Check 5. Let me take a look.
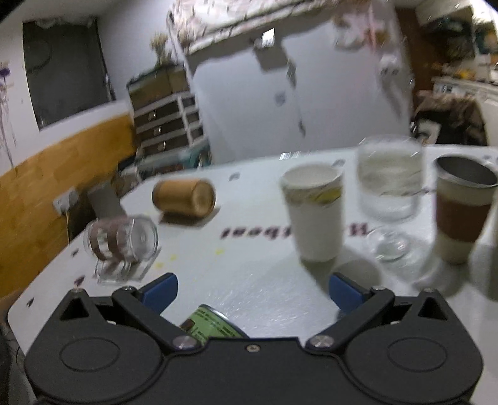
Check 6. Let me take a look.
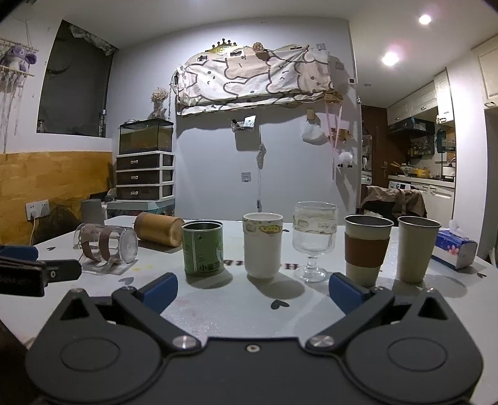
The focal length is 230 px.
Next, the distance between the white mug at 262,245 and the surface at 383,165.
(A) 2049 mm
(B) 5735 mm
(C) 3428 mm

C

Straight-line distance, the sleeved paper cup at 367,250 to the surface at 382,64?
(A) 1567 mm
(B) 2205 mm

B

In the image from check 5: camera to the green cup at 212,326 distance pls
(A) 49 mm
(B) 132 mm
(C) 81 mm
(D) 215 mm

B

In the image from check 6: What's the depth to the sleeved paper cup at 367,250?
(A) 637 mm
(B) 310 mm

B

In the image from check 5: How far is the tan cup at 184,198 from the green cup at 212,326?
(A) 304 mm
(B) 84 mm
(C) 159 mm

A

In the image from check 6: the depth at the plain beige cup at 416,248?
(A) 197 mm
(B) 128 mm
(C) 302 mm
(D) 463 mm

C

